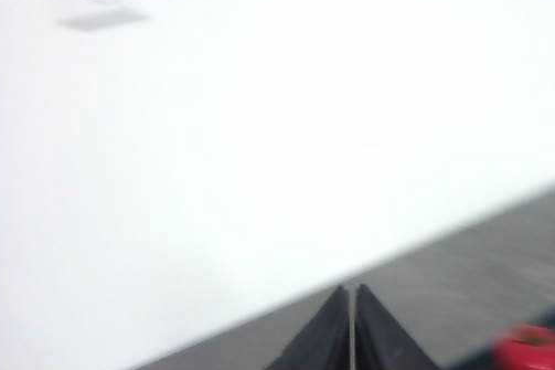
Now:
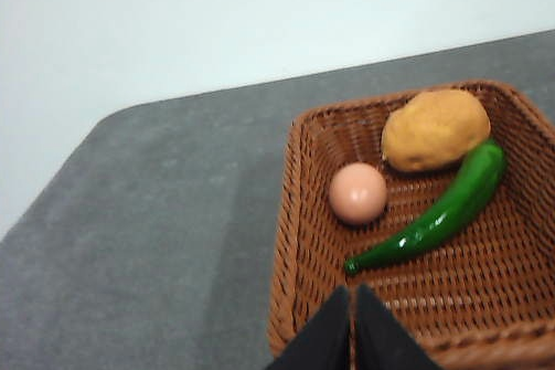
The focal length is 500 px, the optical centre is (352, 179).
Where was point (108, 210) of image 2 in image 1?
out of view
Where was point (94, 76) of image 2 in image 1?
out of view
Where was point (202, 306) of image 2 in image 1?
out of view
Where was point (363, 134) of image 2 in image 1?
out of view
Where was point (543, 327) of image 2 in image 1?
out of view
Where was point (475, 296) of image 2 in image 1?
out of view
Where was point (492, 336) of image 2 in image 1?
out of view
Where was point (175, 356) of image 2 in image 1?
out of view
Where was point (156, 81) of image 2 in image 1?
out of view
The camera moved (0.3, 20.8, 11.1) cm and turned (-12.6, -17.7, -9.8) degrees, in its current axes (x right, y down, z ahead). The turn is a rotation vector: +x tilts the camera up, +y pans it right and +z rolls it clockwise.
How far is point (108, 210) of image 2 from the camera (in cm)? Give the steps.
Same point in image 1: out of view, so can't triangulate
Estimated depth ≈ 47.8 cm
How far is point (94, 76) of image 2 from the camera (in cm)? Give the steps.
Same point in image 1: out of view, so can't triangulate
Estimated depth ≈ 70.1 cm
